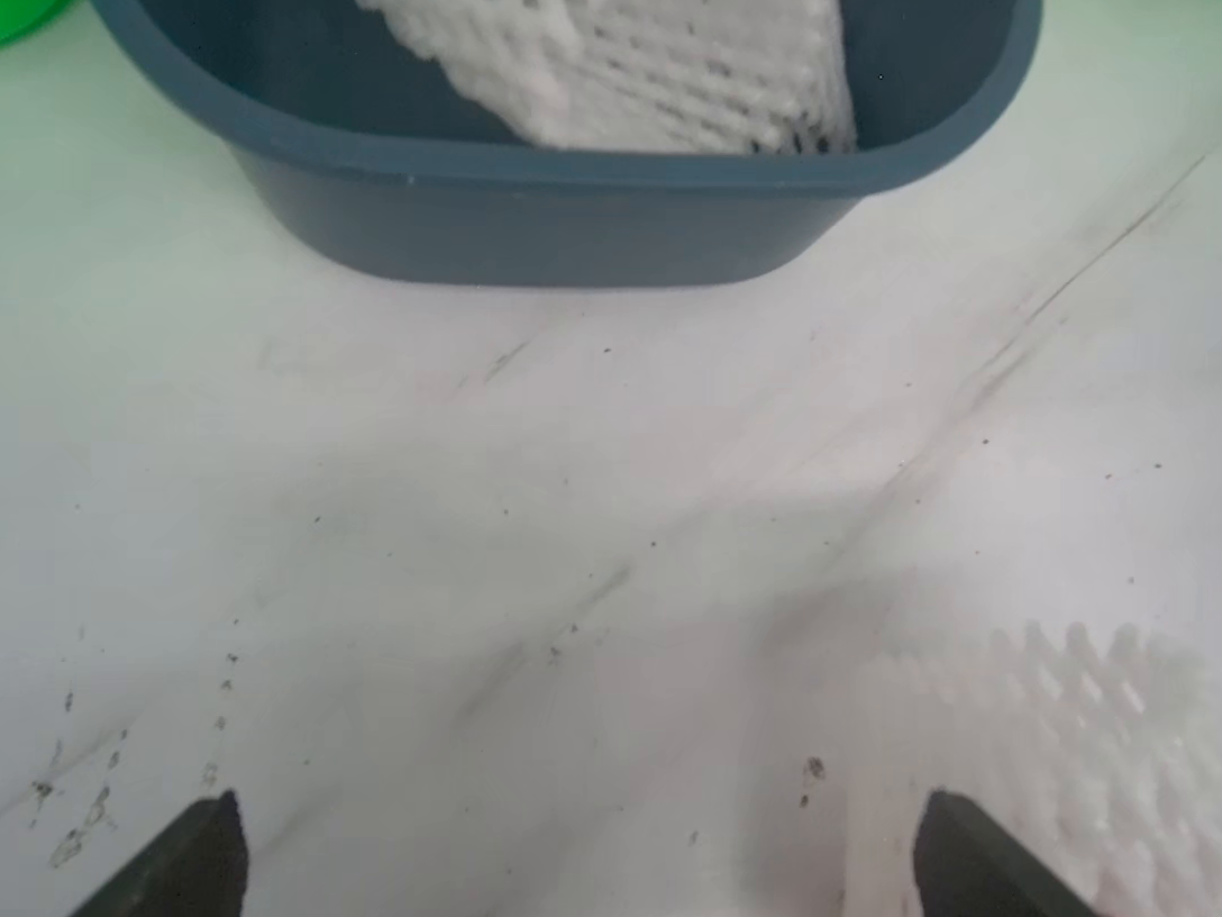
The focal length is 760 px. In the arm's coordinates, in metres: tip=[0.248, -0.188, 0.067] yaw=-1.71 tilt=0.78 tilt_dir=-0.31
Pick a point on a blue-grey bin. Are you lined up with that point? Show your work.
Blue-grey bin: pixel (381, 163)
Where the gripper would land if it went straight down: (539, 776)
Offset right in the image ≈ -0.030 m
Offset up in the image ≈ 0.084 m
Image right, in the arm's axes = (cos(yaw), sin(yaw)) = (cos(-1.71), sin(-1.71)) = (-0.139, -0.990)
Image up, in the arm's axes = (-sin(yaw), cos(yaw)) = (0.990, -0.139)
Move = offset right × image right + offset up × image up = -0.030 × (-0.139, -0.990) + 0.084 × (0.990, -0.139) = (0.087, 0.018) m
Target = tip + move = (0.248, -0.188) + (0.087, 0.018) = (0.335, -0.170) m
Length of the move = √(0.087² + 0.018²) = 0.089 m
Lined up (within 0.02 m)? 0.089 ≥ 0.02, so no
